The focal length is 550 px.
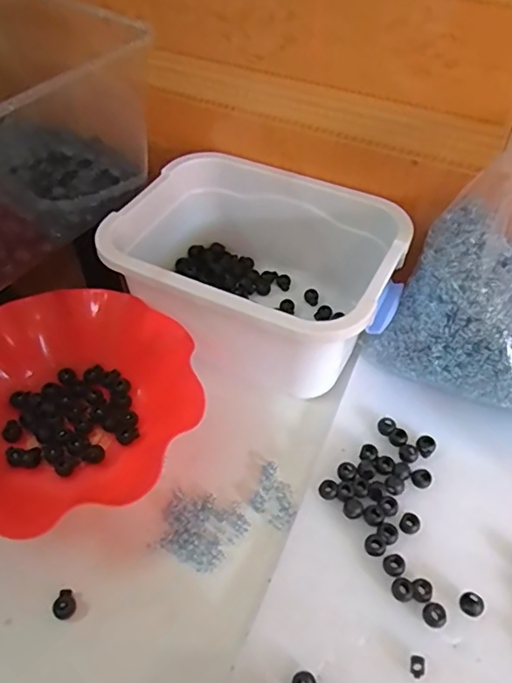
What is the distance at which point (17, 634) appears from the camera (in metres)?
0.386

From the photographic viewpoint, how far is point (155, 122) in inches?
22.03

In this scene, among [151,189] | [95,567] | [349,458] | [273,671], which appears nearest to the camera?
[273,671]

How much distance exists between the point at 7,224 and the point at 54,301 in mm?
81

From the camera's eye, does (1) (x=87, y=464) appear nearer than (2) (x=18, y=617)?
No

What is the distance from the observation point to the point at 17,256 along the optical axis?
1.566ft

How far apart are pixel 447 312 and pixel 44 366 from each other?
0.367 metres

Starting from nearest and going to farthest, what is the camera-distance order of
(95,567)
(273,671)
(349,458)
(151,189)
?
(273,671) → (95,567) → (349,458) → (151,189)

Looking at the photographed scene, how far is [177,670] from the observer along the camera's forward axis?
36.7 cm

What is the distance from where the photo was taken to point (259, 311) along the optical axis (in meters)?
0.425

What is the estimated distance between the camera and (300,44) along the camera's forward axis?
18.02 inches

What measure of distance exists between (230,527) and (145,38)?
0.389 meters

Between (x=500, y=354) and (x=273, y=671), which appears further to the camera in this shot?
(x=500, y=354)

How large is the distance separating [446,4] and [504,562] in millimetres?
406

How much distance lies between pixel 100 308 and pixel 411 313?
28.1 cm

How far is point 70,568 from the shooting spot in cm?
40.8

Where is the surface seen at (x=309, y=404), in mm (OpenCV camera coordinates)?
(50, 59, 508)

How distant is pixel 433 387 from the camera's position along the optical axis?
19.93 inches

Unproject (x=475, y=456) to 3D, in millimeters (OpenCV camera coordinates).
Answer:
(184, 96, 459)

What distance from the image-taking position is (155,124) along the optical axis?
1.850 ft

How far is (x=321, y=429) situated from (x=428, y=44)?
0.319 m

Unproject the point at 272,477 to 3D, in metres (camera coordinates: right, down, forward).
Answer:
(0.014, 0.114, 0.460)

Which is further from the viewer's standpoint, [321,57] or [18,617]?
[321,57]
